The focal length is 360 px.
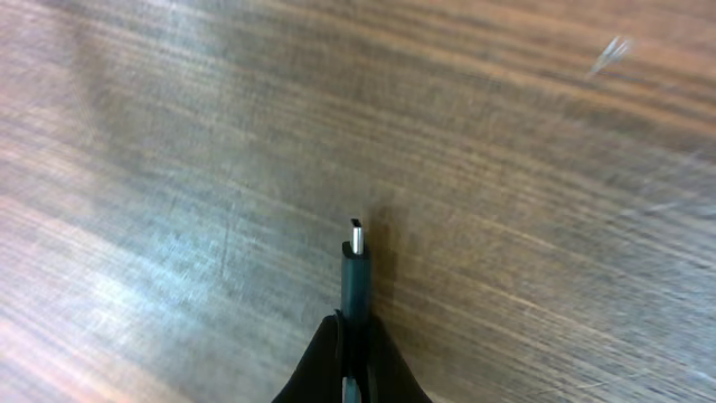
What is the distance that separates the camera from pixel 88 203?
0.116 meters

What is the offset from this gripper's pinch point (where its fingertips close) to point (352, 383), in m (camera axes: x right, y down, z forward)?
(0.000, 0.010, -0.005)

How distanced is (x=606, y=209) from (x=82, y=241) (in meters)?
0.151

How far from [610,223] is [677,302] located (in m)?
0.022

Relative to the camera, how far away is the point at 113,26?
104 mm

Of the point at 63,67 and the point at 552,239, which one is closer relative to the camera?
the point at 552,239

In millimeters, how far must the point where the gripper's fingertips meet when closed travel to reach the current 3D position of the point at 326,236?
26

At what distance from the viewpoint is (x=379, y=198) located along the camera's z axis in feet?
0.301

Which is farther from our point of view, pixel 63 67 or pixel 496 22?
pixel 63 67

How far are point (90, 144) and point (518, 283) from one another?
13.0 cm

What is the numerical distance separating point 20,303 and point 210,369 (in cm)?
8.0

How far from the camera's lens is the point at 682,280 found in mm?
78

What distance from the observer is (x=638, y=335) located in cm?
8.2

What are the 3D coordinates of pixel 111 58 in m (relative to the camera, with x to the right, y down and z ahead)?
(-0.072, -0.042, 0.106)

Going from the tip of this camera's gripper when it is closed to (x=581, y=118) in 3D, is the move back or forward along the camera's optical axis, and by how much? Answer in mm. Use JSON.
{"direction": "back", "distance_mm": 17}

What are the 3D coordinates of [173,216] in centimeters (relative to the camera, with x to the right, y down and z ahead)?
(-5.4, 0.5, 10.8)

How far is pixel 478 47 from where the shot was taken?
81mm

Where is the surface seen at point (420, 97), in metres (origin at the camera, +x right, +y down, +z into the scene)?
(0.016, -0.024, 0.086)

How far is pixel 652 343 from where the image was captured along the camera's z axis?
8.1 cm

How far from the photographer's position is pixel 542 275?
0.085m

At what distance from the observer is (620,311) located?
0.082m

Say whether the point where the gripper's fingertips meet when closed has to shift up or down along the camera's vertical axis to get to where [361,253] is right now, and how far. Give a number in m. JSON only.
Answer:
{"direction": "up", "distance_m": 0.022}

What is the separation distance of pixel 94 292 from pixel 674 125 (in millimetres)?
167

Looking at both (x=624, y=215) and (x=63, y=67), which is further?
(x=63, y=67)
